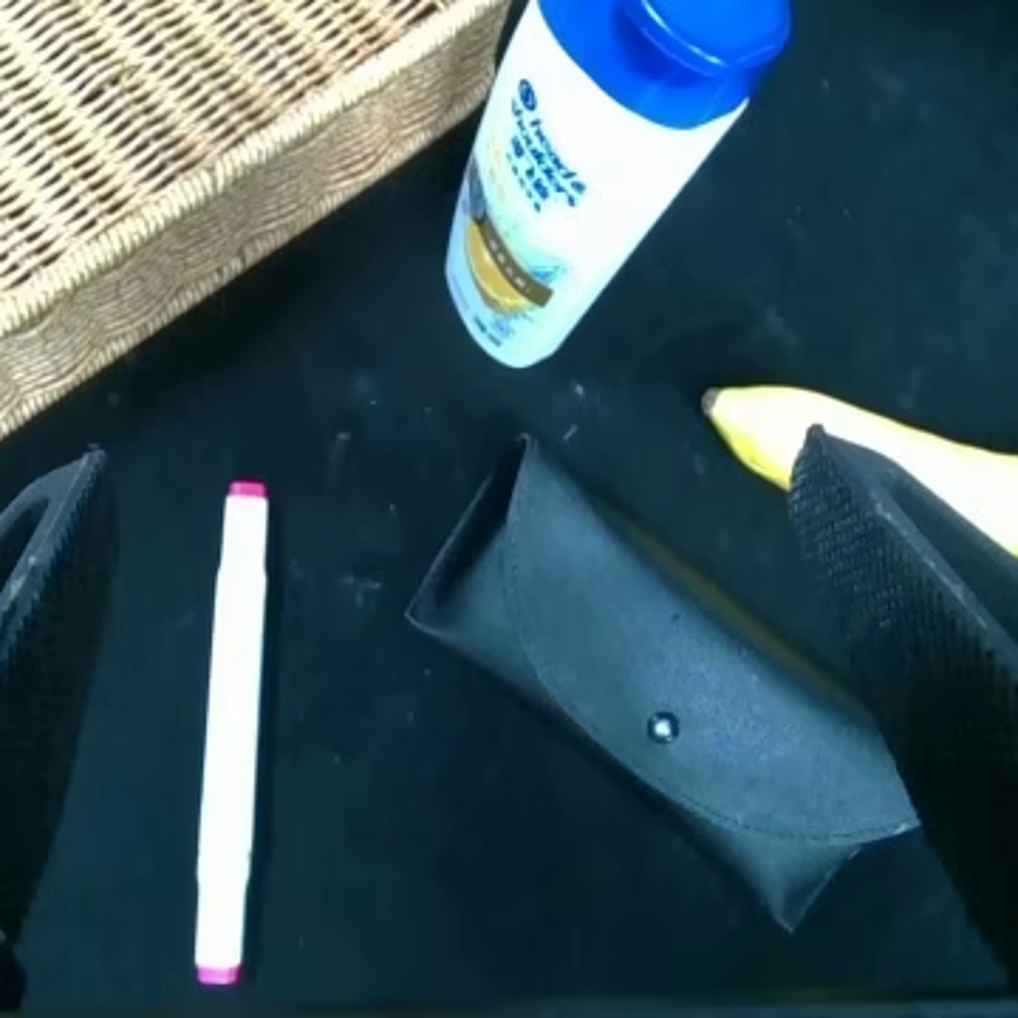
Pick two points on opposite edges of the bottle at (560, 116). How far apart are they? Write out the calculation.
Physical size ≈ 5.4 cm
Opposite edges: (497, 68), (669, 201)
Size in pixels = √((669 - 497)² + (201 - 68)²) = 217 px
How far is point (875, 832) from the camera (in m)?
0.27
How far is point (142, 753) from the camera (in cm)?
29.1
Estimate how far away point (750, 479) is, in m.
0.33
